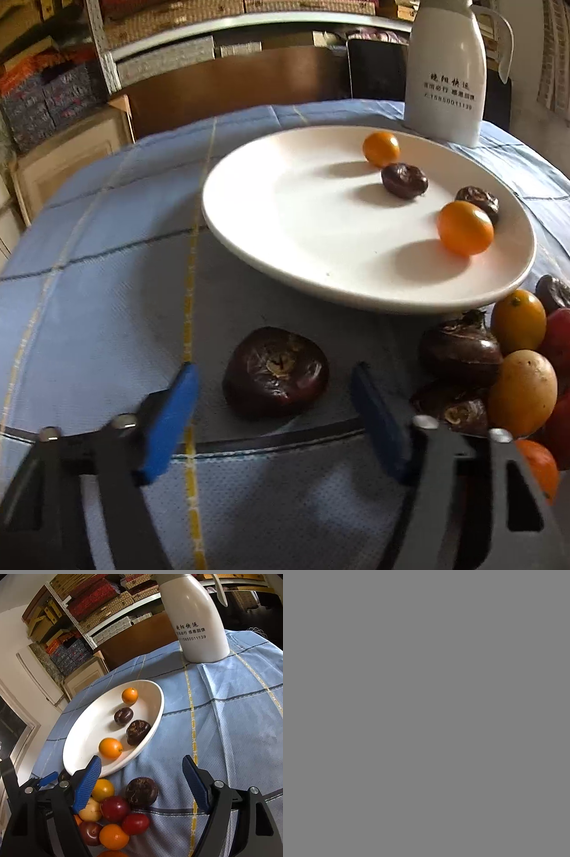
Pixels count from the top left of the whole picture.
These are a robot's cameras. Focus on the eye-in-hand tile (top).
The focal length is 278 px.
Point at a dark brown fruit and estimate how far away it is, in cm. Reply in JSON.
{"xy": [276, 378], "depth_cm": 10.6}
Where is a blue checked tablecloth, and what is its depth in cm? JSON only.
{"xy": [97, 316], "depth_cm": 16.7}
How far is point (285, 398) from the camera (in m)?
0.102
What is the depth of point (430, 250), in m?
0.163
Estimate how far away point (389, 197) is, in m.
0.207
